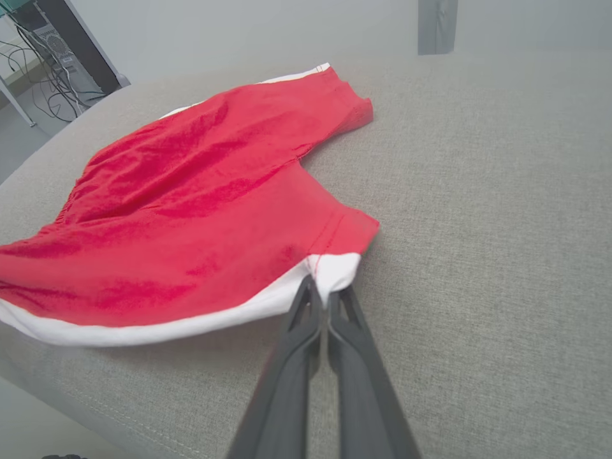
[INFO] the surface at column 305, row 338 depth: 0.07m.
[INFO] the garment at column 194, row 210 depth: 0.25m.
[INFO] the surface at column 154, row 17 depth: 0.81m.
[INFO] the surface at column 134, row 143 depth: 0.32m.
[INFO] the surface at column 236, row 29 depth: 0.75m.
